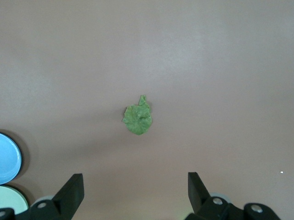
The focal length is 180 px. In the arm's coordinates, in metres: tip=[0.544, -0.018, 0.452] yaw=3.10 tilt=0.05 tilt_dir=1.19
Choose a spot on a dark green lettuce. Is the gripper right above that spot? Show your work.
Dark green lettuce: pixel (138, 119)
Spot straight below the gripper: (145, 107)
Offset right in the image ≈ -0.025 m
Offset up in the image ≈ -0.041 m
Image right, in the arm's axes = (cos(yaw), sin(yaw)) = (cos(3.10), sin(3.10)) = (-0.999, 0.042)
Image up, in the arm's axes = (-sin(yaw), cos(yaw)) = (-0.042, -0.999)
Move = offset right × image right + offset up × image up = -0.025 × (-0.999, 0.042) + (-0.041) × (-0.042, -0.999) = (0.027, 0.040) m
Target = tip + move = (0.544, -0.018) + (0.027, 0.040) = (0.571, 0.022) m
Distance to move = √(0.027² + 0.040²) = 0.048 m
Lined up (within 0.02 m)? 0.048 ≥ 0.02, so no
